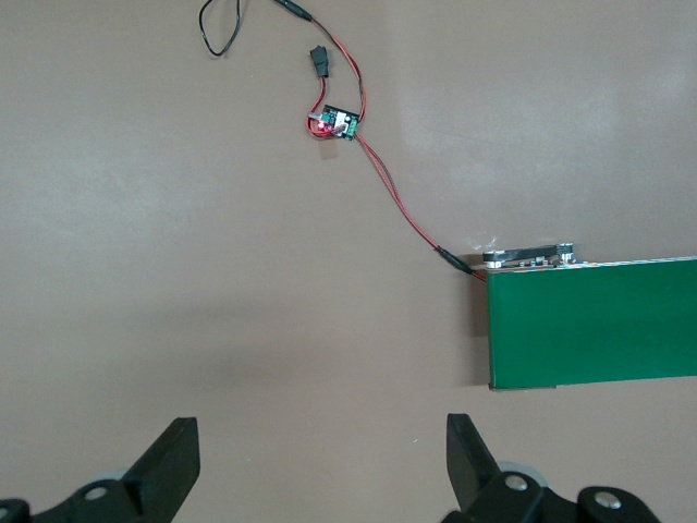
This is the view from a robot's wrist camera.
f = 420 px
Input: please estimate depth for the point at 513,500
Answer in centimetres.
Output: approximately 9.8 centimetres
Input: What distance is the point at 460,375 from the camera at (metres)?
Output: approximately 0.606 metres
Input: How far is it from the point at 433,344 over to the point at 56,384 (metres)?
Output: approximately 0.565 metres
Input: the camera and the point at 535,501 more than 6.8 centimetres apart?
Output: yep
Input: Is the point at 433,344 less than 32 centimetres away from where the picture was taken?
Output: nope
